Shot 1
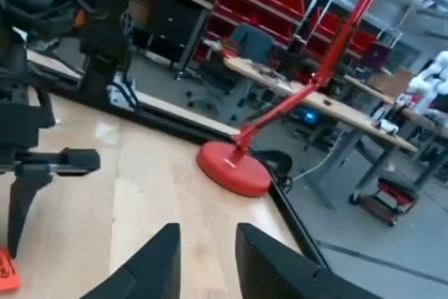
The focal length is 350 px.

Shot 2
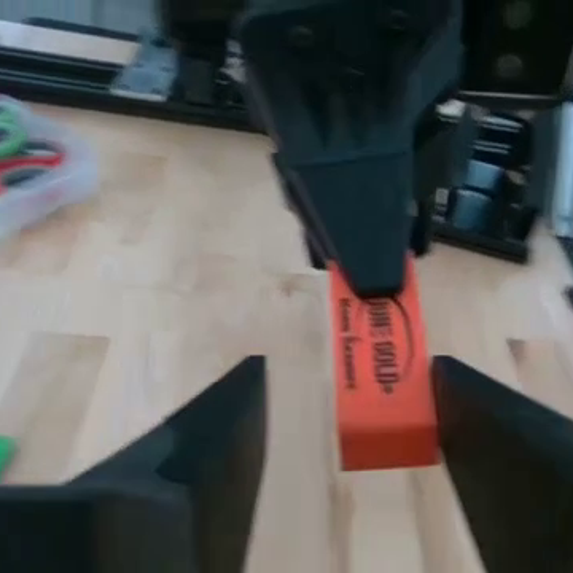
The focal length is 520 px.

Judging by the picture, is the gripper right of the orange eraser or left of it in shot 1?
right
